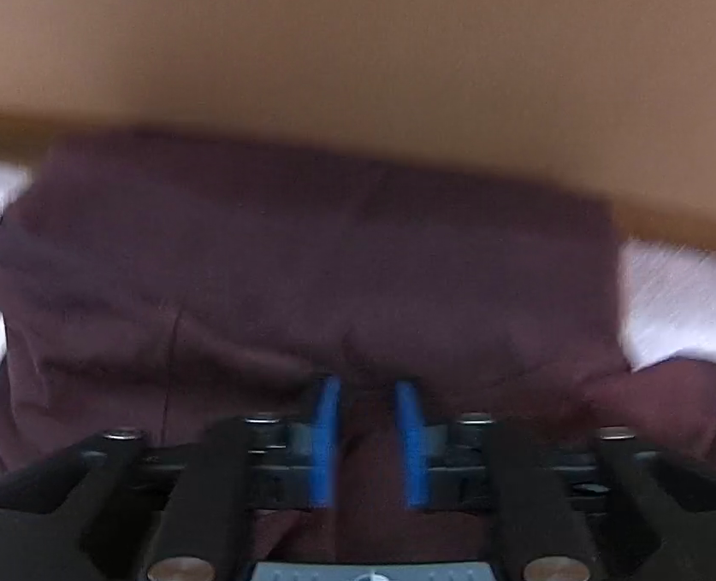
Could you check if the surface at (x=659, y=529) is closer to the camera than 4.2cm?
No.
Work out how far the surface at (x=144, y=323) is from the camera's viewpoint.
Approx. 15cm.
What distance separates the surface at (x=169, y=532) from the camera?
Approx. 7cm.
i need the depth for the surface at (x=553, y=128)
Approx. 18cm.
